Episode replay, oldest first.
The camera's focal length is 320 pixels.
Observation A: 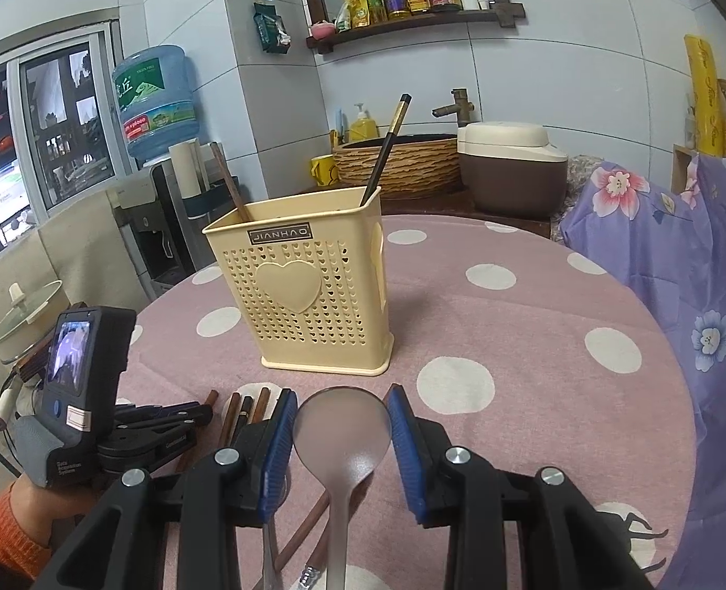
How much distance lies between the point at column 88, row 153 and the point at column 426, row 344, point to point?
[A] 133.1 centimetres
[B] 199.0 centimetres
[A] 133.1 centimetres

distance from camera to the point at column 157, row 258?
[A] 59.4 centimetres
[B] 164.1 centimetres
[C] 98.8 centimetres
[C] 98.8 centimetres

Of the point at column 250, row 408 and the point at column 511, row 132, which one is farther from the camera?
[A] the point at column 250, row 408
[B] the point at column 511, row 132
[B] the point at column 511, row 132

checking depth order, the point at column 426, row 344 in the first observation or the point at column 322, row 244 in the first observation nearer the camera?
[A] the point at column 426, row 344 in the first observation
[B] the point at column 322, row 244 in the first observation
[B] the point at column 322, row 244 in the first observation

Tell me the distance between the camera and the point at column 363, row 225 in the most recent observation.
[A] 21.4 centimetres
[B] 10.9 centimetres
[A] 21.4 centimetres

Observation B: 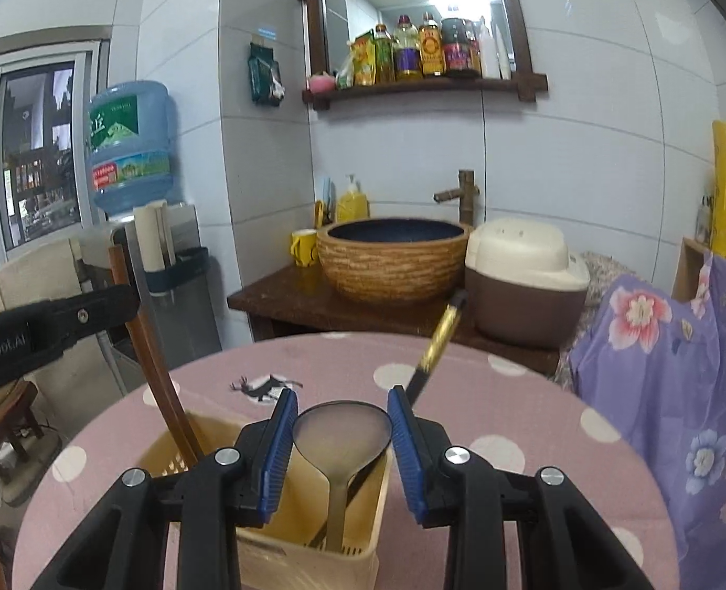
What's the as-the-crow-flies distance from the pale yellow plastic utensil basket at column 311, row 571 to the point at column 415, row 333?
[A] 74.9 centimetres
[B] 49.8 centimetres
[B] 49.8 centimetres

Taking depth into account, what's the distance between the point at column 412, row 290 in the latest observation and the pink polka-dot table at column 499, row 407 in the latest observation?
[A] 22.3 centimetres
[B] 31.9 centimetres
[B] 31.9 centimetres

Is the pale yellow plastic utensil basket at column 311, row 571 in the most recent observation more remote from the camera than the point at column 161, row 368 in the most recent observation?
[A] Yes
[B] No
[B] No

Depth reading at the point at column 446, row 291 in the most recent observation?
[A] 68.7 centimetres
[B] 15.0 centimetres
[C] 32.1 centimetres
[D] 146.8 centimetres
[A] 68.7 centimetres

